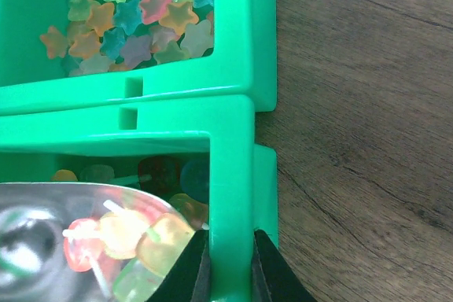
Do the fingers need to come up or go down in the wrist cam's view to aim at the shiny metal scoop?
down
what's the side-to-side gap from the fingers to the shiny metal scoop
Roughly is fine.
left by 9 centimetres
The shiny metal scoop: how far in front of the fingers, along the direction the hand points? Roughly is fine.
approximately 2 centimetres
